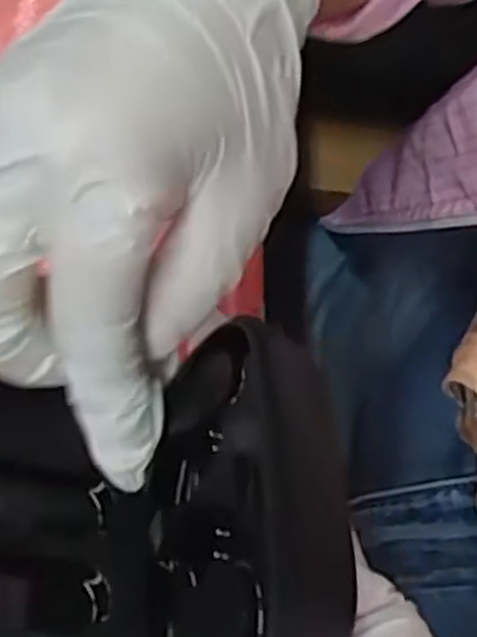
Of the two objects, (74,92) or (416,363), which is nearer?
(74,92)

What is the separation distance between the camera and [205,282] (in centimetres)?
18.7

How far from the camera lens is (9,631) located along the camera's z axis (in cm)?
17.4

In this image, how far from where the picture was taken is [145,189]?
159 millimetres

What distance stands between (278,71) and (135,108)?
0.04 m

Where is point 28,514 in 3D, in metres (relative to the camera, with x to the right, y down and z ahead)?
(-0.051, 0.048, 0.190)

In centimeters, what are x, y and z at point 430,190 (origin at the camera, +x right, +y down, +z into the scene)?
(8.0, -5.4, 32.8)

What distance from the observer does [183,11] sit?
0.563 ft

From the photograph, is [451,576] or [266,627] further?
[451,576]

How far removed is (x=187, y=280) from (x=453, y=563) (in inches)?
7.86

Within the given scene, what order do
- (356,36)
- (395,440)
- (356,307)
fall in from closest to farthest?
(356,36), (395,440), (356,307)

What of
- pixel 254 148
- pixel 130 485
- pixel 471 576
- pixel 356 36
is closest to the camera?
pixel 254 148

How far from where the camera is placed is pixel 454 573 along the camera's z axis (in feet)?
1.06

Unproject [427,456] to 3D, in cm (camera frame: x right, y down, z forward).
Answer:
(8.1, 5.9, 34.7)

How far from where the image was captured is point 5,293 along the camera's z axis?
17.1 cm

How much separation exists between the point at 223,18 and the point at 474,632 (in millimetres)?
258

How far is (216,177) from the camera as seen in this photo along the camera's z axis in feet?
0.58

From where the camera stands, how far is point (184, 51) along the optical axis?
16.7 cm

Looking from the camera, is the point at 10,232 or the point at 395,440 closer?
the point at 10,232

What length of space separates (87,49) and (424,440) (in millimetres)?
247

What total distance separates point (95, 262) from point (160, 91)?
1.55 inches

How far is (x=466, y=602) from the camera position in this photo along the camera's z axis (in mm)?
322

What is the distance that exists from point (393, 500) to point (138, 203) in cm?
22.7
